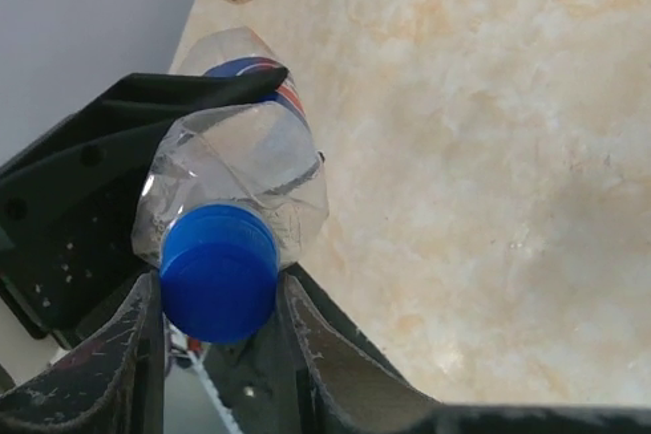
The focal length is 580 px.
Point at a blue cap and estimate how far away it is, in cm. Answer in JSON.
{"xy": [218, 274], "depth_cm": 13.7}
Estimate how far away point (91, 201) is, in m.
0.227
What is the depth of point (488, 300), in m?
0.337
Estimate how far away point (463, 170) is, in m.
0.362
